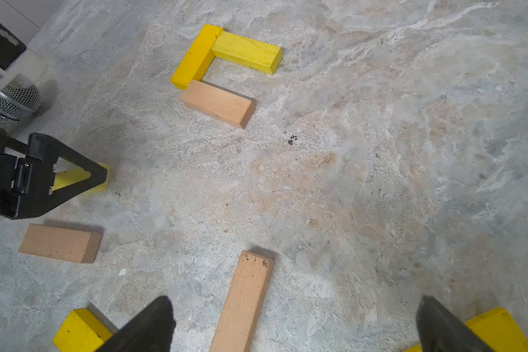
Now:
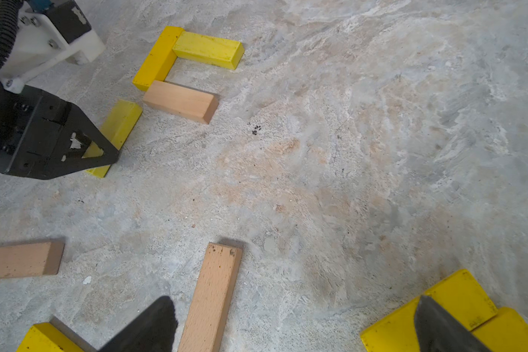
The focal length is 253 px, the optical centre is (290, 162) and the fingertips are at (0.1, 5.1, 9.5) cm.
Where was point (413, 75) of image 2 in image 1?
[459, 97]
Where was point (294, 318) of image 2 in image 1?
[322, 335]
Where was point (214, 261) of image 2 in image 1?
[247, 270]
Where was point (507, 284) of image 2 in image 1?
out of view
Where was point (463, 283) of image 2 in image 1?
[502, 323]
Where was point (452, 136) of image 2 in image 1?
[498, 166]
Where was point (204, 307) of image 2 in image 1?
[236, 314]
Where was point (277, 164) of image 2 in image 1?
[312, 178]
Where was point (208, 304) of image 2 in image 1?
[240, 311]
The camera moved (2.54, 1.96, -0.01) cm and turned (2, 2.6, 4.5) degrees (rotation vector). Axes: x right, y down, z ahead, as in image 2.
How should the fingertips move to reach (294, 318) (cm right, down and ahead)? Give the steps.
Same point in image 1: (322, 335)
Lens distortion: small
With the camera's turn undone = (322, 335) rotated by (-2, -2.6, -4.5) degrees = (325, 344)
Shift in x = 325 - 294 = 31 px
Pixels from centre = 325 - 290 = 35 px
Depth = (focal length × move right - pixels from centre × move ahead) / shift = (253 × 2.54 - 35 × (-0.01)) / 31 = (642.62 - (-0.35)) / 31 = 642.97 / 31 = 20.7 cm
Right of the camera ≈ 0.3 cm
Down from the camera ≈ 11.9 cm
From the fingertips = (right, down, depth) - fingertips = (0.3, 11.9, 20.7) - (0.1, 5.1, 9.5) = (0.2, 6.8, 11.2) cm
Between the fingers? no
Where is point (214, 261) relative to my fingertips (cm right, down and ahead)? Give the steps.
Same point in image 1: (247, 270)
Lens distortion: small
With the camera's turn undone = (247, 270) rotated by (-2, -2.6, -4.5) degrees = (244, 285)
Shift in x = 244 - 214 = 30 px
Pixels from centre = 244 - 290 = -46 px
Depth = (focal length × move right - pixels from centre × move ahead) / shift = (253 × 2.54 - (-46) × (-0.01)) / 30 = (642.62 - 0.46) / 30 = 642.16 / 30 = 21.4 cm
Right of the camera ≈ -6.4 cm
Down from the camera ≈ 7.8 cm
From the fingertips = (right, down, depth) - fingertips = (-6.4, 7.8, 21.4) - (0.1, 5.1, 9.5) = (-6.5, 2.7, 11.9) cm
Between the fingers? no
